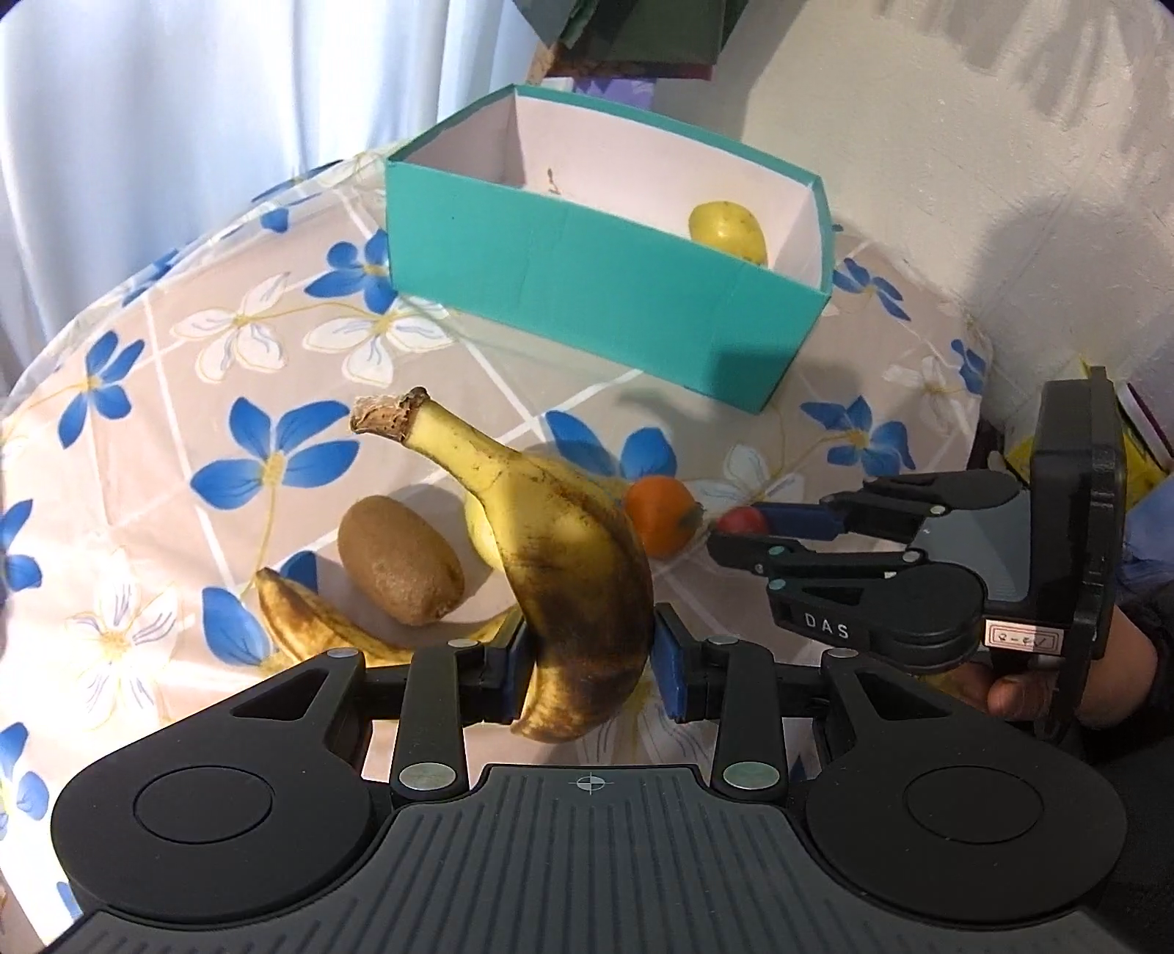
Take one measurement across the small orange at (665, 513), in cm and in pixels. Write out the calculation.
Physical span ≈ 4.1 cm
Edge pixels: (646, 476), (682, 547)
Span in pixels = √((682 - 646)² + (547 - 476)²) = 80 px
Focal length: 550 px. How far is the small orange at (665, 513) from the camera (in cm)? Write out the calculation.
Distance = focal length × physical span / span in pixels = 550 × 4.1 / 80 = 28.2 cm
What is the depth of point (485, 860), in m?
0.048
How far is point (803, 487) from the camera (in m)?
0.341
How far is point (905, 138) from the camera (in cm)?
45.4
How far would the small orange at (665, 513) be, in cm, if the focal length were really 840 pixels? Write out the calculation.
Distance = focal length × physical span / span in pixels = 840 × 4.1 / 80 = 43.0 cm
